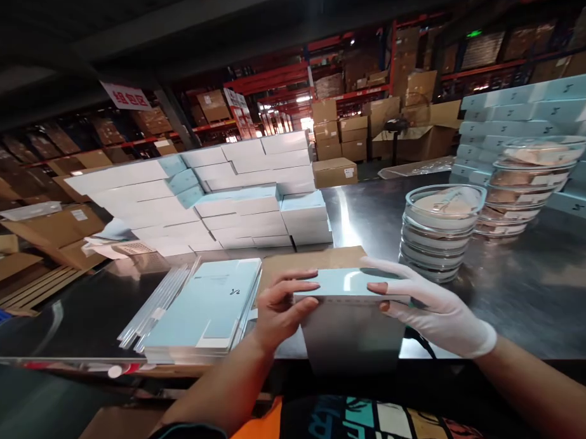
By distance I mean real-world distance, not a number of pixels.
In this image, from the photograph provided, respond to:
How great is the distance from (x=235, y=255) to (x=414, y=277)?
0.70 meters

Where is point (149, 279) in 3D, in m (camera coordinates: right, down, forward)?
(-0.746, 0.414, 1.004)

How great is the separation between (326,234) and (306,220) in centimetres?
10.5

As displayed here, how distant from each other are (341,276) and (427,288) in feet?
0.32

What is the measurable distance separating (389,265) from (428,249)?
0.26 meters

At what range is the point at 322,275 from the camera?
29.2 cm

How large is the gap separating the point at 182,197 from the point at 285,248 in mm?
424

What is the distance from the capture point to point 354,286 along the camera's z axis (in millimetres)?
257

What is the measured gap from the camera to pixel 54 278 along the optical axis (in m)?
1.98

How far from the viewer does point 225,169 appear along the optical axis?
0.74 metres

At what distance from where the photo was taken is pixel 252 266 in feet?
1.93

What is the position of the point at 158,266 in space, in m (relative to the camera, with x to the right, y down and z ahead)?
(-0.665, 0.308, 0.964)

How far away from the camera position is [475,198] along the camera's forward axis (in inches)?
16.11

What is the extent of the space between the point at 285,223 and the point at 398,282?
458mm

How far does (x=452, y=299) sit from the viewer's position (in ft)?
0.72

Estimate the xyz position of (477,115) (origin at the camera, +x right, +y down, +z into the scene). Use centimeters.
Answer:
(78.6, -59.3, 90.8)

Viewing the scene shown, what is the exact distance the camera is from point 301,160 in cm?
67.4

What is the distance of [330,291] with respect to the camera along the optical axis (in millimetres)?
255
